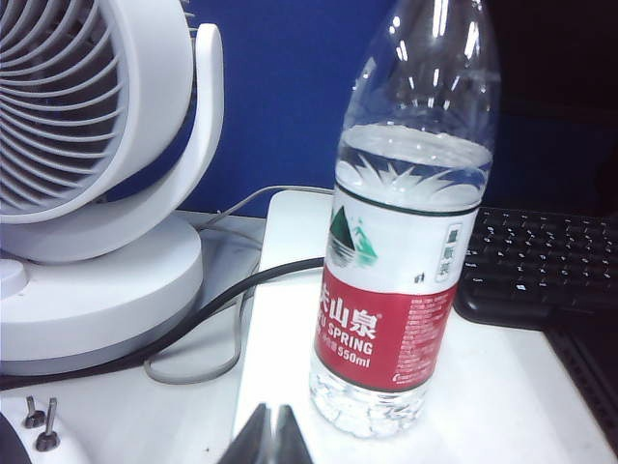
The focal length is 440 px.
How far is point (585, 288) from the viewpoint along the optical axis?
0.334 meters

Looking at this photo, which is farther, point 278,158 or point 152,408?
point 278,158

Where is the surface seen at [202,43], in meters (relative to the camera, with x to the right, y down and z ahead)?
(-0.084, -0.139, 0.323)

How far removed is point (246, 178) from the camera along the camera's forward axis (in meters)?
0.542

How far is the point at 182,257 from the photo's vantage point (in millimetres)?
354

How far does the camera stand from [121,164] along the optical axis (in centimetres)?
25.9

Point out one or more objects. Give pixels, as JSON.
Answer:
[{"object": "water bottle", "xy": [406, 222]}]

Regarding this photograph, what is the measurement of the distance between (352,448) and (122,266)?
0.217 meters

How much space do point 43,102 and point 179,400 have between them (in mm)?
202

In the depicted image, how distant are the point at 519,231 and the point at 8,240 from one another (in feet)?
1.349

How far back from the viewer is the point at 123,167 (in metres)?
0.265

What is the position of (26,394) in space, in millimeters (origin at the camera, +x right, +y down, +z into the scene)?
(-185, 103, 279)

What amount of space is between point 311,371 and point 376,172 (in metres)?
0.117

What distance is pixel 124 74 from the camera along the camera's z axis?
239 millimetres

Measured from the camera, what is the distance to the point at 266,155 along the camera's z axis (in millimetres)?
528

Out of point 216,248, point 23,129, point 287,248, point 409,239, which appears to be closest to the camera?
point 409,239

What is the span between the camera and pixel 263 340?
10.71 inches

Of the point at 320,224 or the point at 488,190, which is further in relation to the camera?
the point at 488,190
